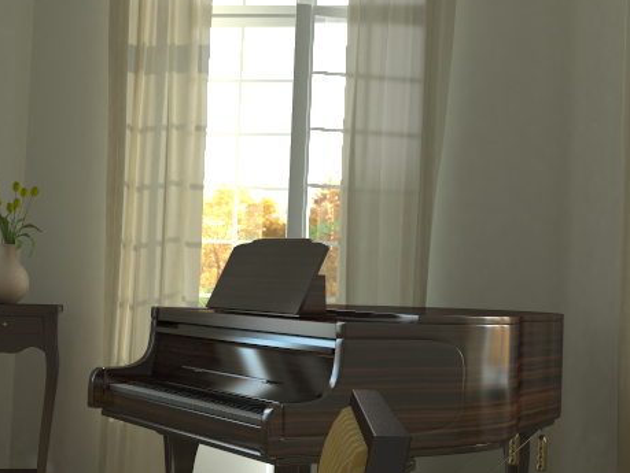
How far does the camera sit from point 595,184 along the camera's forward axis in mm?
5624

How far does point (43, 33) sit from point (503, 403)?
11.7 ft

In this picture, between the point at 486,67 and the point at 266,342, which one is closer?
the point at 266,342

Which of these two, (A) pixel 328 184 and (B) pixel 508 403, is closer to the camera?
(B) pixel 508 403

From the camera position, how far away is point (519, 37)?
5.92 m

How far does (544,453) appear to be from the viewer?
5029mm

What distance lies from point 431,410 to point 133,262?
2583mm

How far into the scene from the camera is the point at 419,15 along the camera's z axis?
5870 mm

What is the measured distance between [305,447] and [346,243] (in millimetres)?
2222

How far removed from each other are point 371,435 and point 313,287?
8.66 feet

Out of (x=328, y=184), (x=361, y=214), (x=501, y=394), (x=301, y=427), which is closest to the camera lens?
(x=301, y=427)

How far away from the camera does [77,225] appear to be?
6463 mm

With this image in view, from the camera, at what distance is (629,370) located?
5.09 metres

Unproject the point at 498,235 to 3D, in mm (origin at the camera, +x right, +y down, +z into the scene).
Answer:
(899, -6, 5901)

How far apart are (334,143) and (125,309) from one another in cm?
133

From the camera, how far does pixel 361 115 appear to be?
19.2 feet

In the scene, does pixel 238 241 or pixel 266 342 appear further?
pixel 238 241

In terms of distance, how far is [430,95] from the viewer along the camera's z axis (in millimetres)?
5802

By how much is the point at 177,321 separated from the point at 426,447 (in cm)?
134

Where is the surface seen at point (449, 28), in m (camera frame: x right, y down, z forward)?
(0.65, -1.01, 5.84)

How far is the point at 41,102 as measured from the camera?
21.5ft

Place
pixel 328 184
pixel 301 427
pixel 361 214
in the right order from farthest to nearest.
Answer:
pixel 328 184 > pixel 361 214 > pixel 301 427

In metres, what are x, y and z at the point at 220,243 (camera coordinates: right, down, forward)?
(-0.50, 0.04, 6.59)
